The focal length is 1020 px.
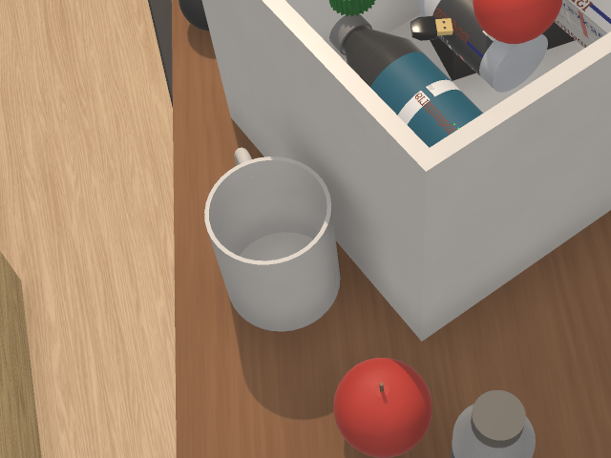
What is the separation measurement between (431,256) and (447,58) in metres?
0.266

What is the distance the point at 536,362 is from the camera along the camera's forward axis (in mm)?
725

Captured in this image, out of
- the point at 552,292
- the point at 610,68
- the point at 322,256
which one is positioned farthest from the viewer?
the point at 552,292

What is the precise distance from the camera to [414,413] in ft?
2.162

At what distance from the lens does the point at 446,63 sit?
0.857 m

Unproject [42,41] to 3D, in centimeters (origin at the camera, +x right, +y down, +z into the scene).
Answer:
(-50.4, -35.9, 195.2)

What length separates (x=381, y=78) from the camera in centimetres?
70.9

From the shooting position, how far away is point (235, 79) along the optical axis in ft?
2.572

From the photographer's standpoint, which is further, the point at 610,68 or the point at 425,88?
the point at 425,88

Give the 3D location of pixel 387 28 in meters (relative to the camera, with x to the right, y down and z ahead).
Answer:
(0.071, -0.174, 0.885)

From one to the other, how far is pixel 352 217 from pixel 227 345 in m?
0.136

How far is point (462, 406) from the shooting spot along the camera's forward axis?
713 millimetres

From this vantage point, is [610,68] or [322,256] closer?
[610,68]

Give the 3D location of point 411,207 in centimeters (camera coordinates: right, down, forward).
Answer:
(6.3, -1.3, 60.3)

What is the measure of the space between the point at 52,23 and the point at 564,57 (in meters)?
1.345

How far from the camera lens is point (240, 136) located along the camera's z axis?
85.1 cm

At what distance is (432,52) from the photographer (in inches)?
34.47

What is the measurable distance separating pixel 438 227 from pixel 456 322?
151 mm

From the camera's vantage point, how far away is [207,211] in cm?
69.3

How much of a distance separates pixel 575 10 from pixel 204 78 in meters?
0.320

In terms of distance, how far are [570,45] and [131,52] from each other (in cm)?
120.1

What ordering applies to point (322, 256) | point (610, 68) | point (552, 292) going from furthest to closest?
1. point (552, 292)
2. point (322, 256)
3. point (610, 68)

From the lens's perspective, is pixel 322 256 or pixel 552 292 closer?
pixel 322 256
